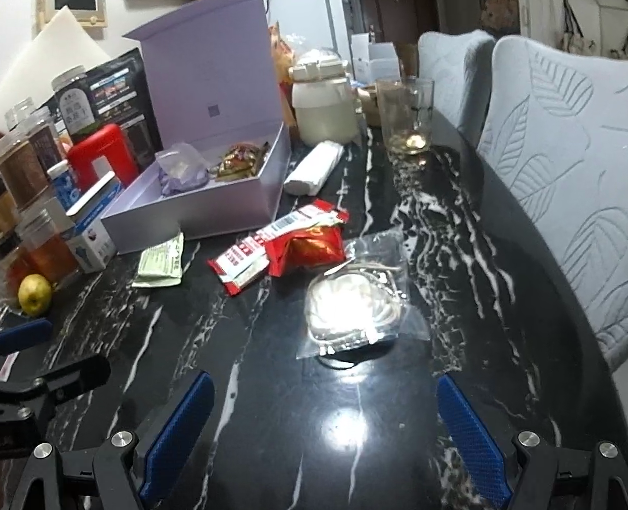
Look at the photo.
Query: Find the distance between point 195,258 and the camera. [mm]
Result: Around 317mm.
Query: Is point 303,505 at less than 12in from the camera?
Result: Yes.
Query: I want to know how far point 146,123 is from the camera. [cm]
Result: Around 48cm.
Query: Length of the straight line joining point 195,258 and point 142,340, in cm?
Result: Around 11cm.
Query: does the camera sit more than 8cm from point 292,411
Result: Yes.
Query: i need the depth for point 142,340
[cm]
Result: Around 24cm.
